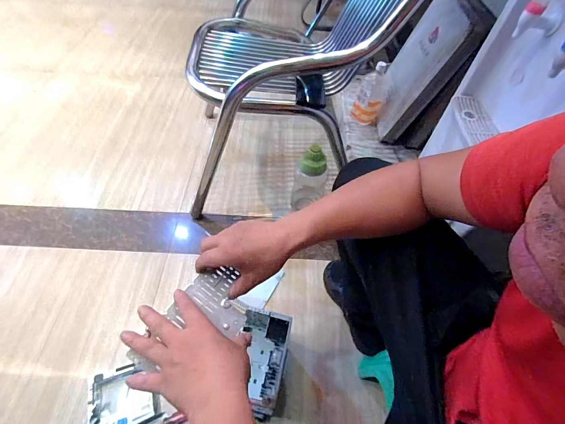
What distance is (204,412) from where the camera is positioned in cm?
27.3

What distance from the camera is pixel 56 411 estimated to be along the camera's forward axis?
0.73 metres

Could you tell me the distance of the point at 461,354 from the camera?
40.2cm

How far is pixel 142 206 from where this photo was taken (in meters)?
1.03

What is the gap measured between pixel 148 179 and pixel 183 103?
40.3 cm

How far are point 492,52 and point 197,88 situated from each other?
62.8 centimetres

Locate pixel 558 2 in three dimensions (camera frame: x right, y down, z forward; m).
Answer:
(0.403, -0.305, 0.434)

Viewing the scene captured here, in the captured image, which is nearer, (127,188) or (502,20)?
(502,20)

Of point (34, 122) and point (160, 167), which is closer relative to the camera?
point (160, 167)

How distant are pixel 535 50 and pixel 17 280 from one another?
4.413ft

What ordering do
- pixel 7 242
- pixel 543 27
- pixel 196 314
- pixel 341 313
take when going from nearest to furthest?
pixel 196 314 → pixel 543 27 → pixel 341 313 → pixel 7 242

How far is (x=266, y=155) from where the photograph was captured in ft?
3.91

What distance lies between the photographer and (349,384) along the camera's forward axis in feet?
2.38

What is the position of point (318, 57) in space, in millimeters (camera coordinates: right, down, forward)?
(71, -310, 596)

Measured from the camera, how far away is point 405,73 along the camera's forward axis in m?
1.09

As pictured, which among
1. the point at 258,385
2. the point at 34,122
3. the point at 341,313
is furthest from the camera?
the point at 34,122

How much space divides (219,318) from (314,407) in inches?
18.02

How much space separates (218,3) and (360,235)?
2435mm

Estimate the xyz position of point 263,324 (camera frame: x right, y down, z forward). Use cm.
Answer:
(-4.9, 28.5, 75.7)

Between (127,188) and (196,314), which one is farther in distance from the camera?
(127,188)

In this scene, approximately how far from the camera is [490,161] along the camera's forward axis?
305 mm

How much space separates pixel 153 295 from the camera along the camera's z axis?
2.829ft

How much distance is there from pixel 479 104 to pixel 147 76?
1528mm
